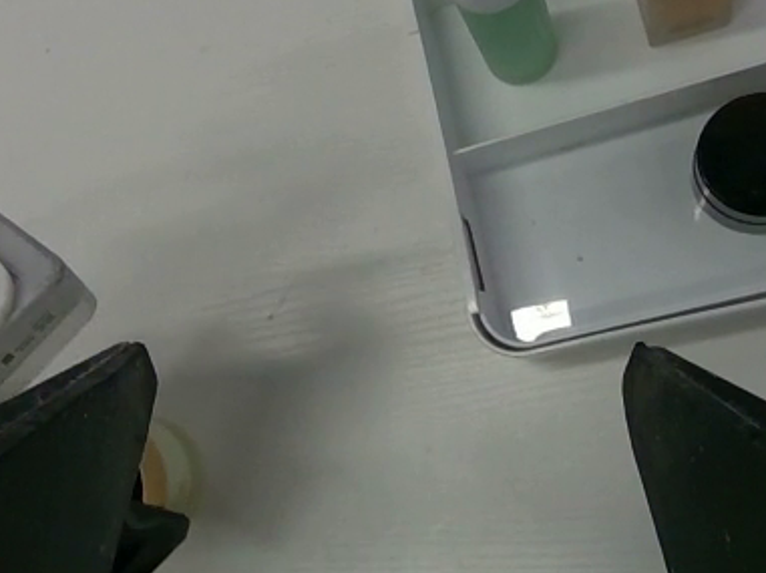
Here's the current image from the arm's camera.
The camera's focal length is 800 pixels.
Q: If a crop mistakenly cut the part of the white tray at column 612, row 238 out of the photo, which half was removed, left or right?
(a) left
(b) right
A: (b)
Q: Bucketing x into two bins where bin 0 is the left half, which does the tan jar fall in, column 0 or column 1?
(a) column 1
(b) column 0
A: (b)
